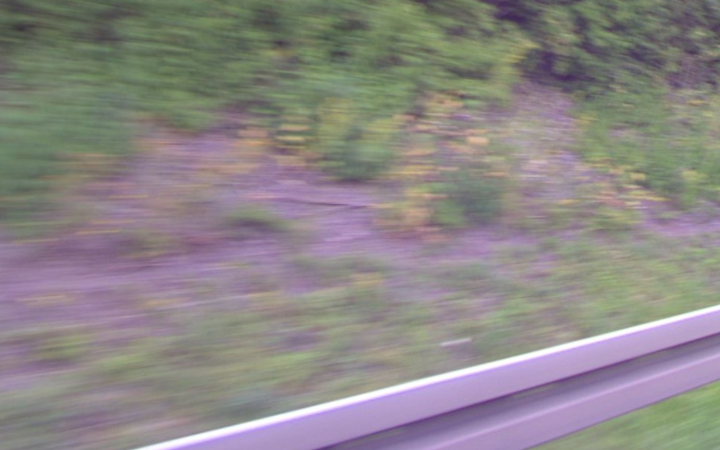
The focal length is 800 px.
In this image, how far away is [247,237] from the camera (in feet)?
18.0

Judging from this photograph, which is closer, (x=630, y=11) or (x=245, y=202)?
(x=245, y=202)

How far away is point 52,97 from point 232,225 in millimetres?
1572

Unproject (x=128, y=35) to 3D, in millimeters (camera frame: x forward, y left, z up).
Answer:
(6378, 1756, 1407)

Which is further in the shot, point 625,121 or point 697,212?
point 625,121

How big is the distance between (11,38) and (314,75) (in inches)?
90.1

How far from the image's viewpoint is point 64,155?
528cm

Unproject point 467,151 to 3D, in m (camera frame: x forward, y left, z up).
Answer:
(6.66, -0.90, 0.59)

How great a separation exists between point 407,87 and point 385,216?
212cm

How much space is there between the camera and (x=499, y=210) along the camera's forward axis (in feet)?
21.4

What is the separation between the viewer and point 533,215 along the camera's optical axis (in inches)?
262

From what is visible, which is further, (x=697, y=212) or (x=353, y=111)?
(x=697, y=212)

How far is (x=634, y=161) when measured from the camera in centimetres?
818

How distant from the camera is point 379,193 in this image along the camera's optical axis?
19.7 ft

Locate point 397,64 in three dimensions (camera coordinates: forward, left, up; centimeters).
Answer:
(780, -36, 152)

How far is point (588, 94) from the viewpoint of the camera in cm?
988

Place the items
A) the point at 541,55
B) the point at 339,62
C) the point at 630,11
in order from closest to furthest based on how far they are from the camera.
1. the point at 339,62
2. the point at 630,11
3. the point at 541,55

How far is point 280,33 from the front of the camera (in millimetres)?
7346

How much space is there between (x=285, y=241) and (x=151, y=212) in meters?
0.89

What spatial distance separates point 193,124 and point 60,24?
1176 millimetres

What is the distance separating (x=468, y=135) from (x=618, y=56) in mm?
4852

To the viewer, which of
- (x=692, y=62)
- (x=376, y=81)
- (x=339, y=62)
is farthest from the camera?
(x=692, y=62)

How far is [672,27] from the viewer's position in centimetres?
986
